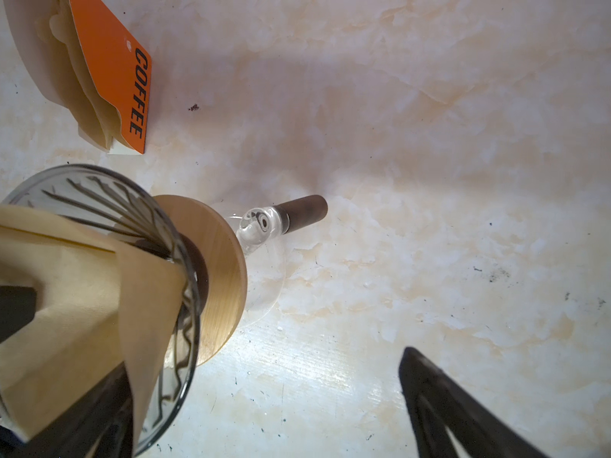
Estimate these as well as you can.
Need depth of pixel column 222, row 48 from the camera.
[A] 18.6 centimetres [B] 26.7 centimetres
[B]
Depth to the orange COFFEE card @ column 114, row 79, please.
[A] 96.7 centimetres [B] 45.7 centimetres [C] 21.6 centimetres [D] 204.7 centimetres
[C]
Estimate, in the real 3D scene, the distance from the orange COFFEE card @ column 114, row 79 to pixel column 474, row 81.
[A] 33.3 centimetres [B] 60.9 centimetres [C] 18.2 centimetres [D] 111.5 centimetres
[A]
is pixel column 562, row 67 closer than 10 centimetres to the camera
[A] No [B] Yes
[A]
So how far away from us is pixel column 282, row 118 in this picture?
[A] 12.3 centimetres [B] 26.3 centimetres
[B]
Pixel column 240, row 71 is how far from the camera?
[A] 57.2 centimetres [B] 26.6 centimetres [C] 12.4 centimetres [D] 123.0 centimetres
[B]
From this vantage point, how far off is pixel column 474, row 81?
[A] 24.9 centimetres [B] 11.8 centimetres [C] 52.4 centimetres [D] 110.3 centimetres
[A]
